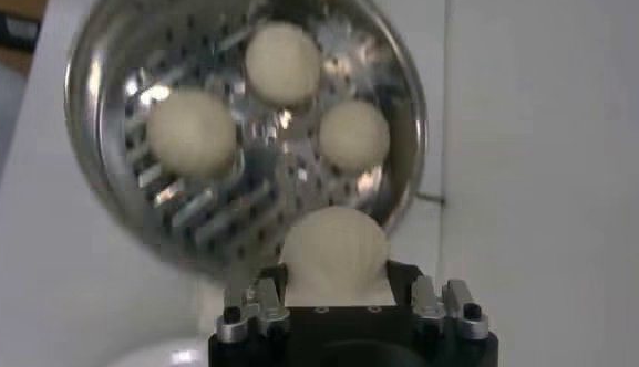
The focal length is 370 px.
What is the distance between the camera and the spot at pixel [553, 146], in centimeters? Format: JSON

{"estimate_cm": 45.6}

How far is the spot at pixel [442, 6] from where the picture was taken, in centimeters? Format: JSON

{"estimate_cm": 67.3}

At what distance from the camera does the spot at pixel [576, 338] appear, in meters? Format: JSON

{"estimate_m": 0.392}

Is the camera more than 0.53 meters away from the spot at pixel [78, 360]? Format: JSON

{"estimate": false}

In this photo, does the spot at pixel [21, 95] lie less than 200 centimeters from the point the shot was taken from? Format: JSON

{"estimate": true}

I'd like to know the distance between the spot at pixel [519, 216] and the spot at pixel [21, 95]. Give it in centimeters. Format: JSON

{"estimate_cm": 109.2}

